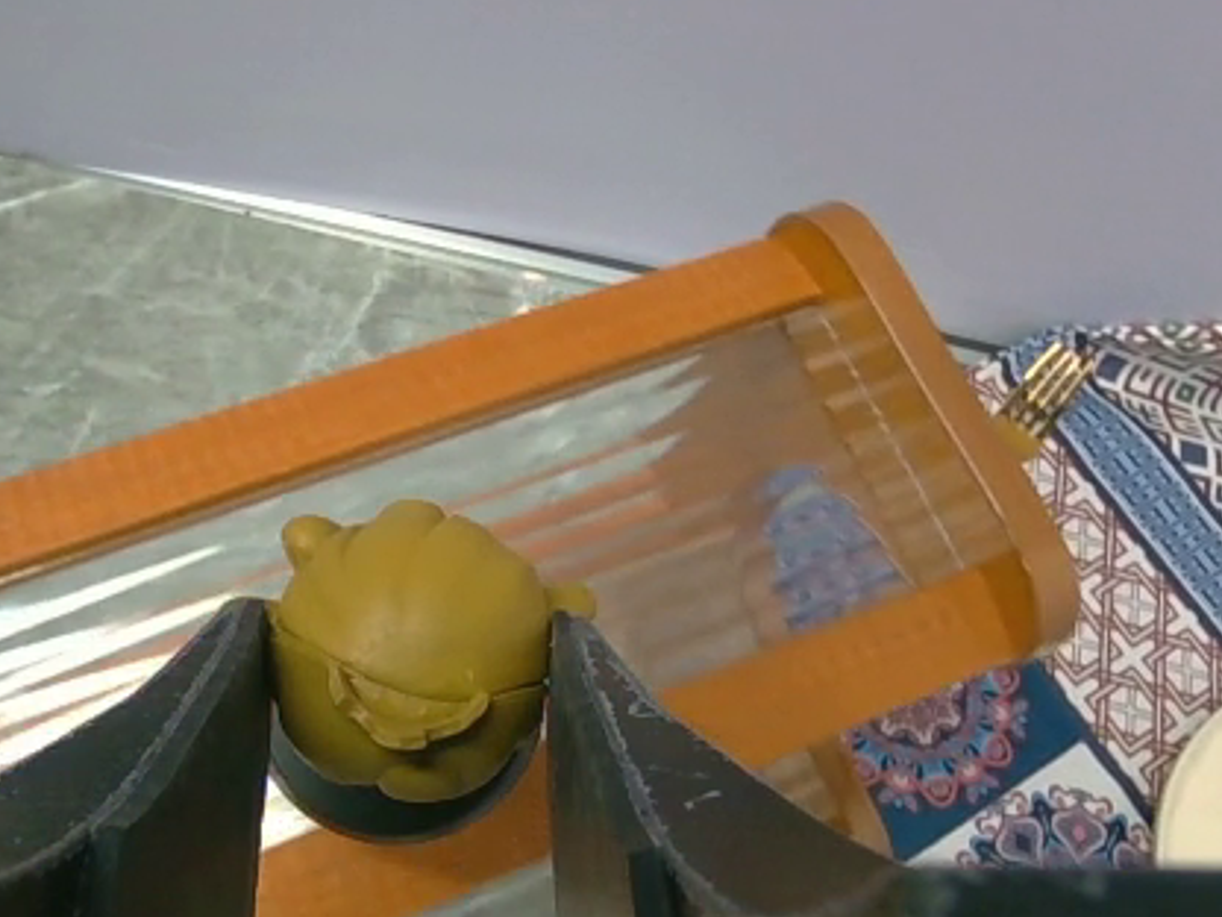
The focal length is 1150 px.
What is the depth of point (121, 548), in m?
0.23
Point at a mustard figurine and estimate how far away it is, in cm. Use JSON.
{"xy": [406, 618], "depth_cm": 14.6}
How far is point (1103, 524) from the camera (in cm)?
56.7
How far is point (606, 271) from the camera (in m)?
0.61
